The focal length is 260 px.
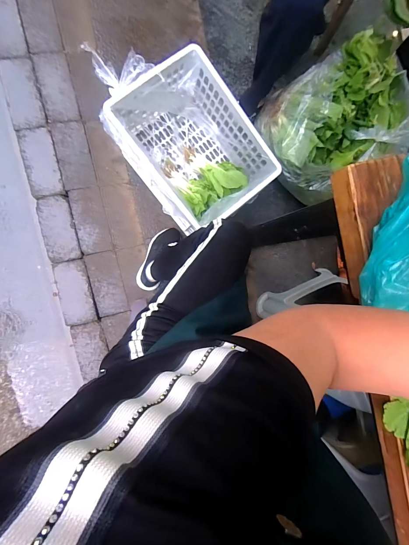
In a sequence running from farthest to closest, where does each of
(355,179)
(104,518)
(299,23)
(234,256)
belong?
(299,23) → (234,256) → (355,179) → (104,518)

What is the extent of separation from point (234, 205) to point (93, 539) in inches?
32.00

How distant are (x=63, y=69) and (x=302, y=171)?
36.37 inches

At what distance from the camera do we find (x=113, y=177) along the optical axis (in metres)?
0.97

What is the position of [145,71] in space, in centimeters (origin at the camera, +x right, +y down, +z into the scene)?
(-16.7, -57.1, 74.6)

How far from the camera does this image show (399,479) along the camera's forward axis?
38.5cm

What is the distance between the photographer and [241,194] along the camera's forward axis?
0.85 metres

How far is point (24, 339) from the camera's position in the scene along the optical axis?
941mm

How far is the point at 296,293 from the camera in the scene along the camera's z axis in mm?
1001

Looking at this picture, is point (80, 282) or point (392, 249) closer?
point (392, 249)

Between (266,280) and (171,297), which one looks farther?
(266,280)

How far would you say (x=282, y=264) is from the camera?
1093 mm

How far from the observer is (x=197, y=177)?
1.00 metres

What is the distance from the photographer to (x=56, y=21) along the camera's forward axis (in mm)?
952

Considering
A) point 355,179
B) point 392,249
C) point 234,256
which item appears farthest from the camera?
point 234,256

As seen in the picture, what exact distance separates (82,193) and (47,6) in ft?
2.26

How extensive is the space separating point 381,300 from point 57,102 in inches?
45.84

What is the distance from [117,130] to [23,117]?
437 mm

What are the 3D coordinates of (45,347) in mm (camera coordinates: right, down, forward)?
(-573, 271, 948)

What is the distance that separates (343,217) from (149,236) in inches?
29.25

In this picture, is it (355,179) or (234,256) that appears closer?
(355,179)

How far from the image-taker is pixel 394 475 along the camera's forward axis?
39.0 cm

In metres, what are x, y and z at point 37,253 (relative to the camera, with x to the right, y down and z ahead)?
(-0.600, -0.067, 0.941)
